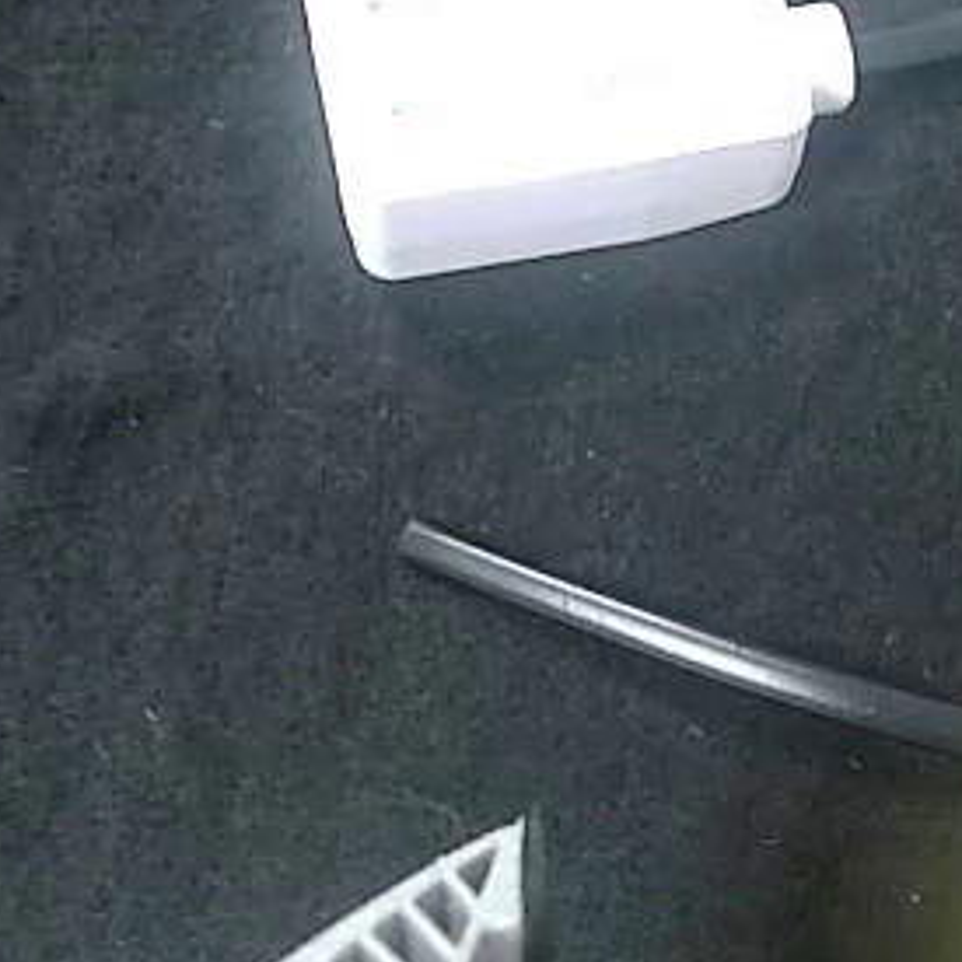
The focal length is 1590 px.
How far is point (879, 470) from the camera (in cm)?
16.8
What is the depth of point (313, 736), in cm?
16.3
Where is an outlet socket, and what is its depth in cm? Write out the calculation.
Pixel: (564, 89)
Endpoints: (327, 118), (849, 37)
Size in the image = sqrt((849 - 327)^2 + (118 - 37)^2) = 528 px
Actual size: about 5.5 cm
Distance = focal length * actual size / size in the image = 1590 * 5.5 / 528 = 16.6 cm
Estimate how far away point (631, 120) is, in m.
0.156
